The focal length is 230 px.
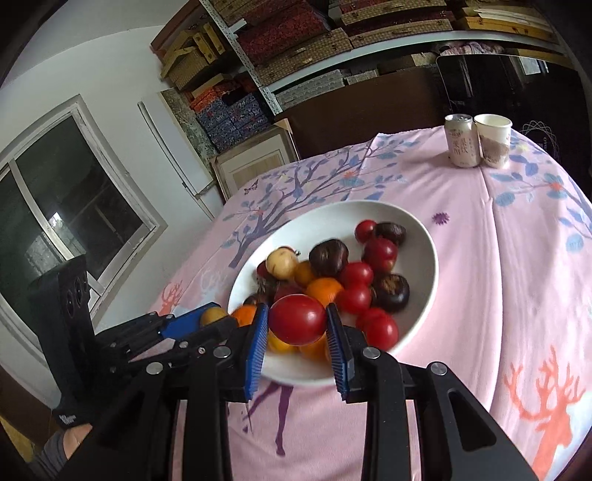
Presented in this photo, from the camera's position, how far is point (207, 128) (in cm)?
141.3

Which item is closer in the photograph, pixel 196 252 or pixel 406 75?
pixel 196 252

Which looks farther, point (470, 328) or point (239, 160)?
point (239, 160)

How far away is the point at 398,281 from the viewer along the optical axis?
20.5cm

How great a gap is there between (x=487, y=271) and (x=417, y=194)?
7.22 inches

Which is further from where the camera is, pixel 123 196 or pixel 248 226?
pixel 123 196

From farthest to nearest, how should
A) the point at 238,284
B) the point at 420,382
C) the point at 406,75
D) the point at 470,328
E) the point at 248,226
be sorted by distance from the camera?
the point at 406,75 → the point at 248,226 → the point at 238,284 → the point at 470,328 → the point at 420,382

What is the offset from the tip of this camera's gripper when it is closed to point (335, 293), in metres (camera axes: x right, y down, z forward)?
(0.035, 0.003, 0.085)

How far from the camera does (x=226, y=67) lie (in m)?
1.204

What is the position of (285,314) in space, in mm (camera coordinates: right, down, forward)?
(-6, 32, 113)

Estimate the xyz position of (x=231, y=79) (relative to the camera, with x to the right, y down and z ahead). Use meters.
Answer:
(-0.505, -1.324, 1.318)

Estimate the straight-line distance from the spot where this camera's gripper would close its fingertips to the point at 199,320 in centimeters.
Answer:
10.7

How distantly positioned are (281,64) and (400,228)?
3.867 feet

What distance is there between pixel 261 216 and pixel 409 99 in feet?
3.084

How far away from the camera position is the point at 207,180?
1.513 m

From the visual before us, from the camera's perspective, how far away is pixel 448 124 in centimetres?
28.5

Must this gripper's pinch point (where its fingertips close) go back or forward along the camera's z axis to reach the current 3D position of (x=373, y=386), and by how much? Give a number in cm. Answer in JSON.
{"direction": "back", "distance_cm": 6.8}

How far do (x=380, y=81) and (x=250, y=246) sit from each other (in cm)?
101.6

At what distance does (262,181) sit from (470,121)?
1.949 ft

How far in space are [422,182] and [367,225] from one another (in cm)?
16.7

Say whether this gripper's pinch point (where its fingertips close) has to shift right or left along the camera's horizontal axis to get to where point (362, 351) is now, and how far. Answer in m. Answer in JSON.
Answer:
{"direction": "right", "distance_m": 0.023}

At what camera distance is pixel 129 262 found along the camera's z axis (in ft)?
3.608

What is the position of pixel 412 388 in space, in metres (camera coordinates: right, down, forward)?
(0.041, 0.048, 0.063)

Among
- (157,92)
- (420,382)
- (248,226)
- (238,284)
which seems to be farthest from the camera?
(157,92)

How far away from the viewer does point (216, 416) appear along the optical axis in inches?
1.85

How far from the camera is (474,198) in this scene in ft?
0.833

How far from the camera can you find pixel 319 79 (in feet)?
3.131
